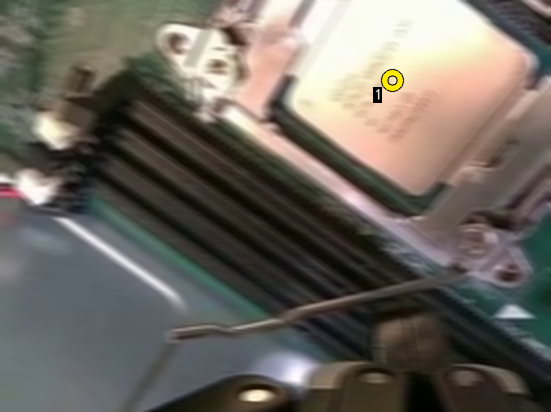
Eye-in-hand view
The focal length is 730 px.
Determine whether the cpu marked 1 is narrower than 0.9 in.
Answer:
no
